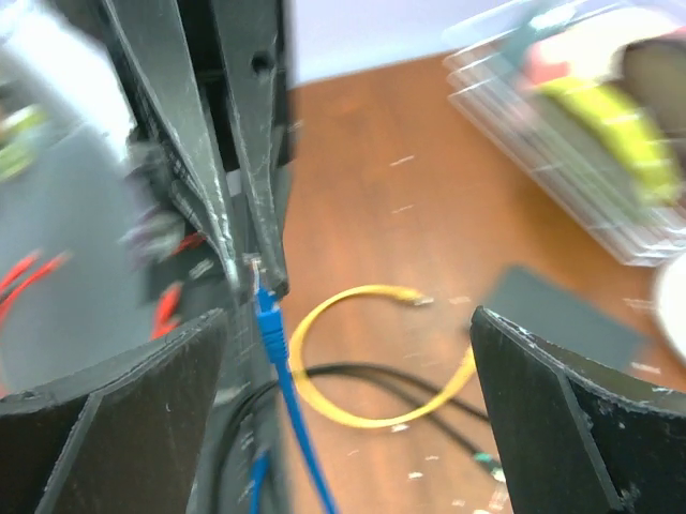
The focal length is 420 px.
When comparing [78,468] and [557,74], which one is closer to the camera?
[78,468]

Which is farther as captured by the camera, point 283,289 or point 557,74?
point 557,74

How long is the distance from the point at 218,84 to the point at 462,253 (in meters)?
0.417

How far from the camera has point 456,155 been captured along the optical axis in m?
0.608

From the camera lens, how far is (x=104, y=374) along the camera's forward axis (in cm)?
8.6

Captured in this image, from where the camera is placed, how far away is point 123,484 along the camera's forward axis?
82 millimetres

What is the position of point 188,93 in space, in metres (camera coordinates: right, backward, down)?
(-0.055, -0.141, -0.057)

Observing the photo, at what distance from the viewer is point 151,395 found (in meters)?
0.093

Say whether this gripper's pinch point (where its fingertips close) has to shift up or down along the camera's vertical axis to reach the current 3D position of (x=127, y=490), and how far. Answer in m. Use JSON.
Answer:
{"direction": "down", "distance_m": 0.028}

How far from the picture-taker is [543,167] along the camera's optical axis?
1.882 feet

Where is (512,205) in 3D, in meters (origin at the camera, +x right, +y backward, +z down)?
(0.214, -0.557, -0.078)

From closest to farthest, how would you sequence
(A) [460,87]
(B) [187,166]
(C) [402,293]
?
(B) [187,166]
(C) [402,293]
(A) [460,87]

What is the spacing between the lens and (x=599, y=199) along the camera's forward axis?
1.642ft

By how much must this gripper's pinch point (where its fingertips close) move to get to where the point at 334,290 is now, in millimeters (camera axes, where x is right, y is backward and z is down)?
(-19, -375, 16)

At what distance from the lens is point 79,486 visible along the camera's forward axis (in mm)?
70

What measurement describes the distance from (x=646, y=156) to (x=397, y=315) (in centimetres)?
29.3

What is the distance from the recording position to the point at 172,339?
108 millimetres

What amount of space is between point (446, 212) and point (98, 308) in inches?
18.57

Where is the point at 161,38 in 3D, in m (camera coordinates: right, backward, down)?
(-0.062, -0.136, -0.074)

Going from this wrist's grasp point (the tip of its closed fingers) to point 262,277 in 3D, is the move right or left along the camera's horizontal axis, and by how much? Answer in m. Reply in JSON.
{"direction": "left", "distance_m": 0.030}

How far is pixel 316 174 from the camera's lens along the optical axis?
621mm

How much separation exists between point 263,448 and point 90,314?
290 millimetres

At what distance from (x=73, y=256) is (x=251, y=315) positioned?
11.13 inches

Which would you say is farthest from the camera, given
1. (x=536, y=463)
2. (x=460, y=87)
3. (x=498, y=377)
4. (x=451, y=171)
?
(x=460, y=87)

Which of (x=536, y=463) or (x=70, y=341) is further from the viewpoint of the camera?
(x=70, y=341)

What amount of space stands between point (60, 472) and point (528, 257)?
0.525 m

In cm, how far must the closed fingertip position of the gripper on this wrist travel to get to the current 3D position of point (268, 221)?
4.3
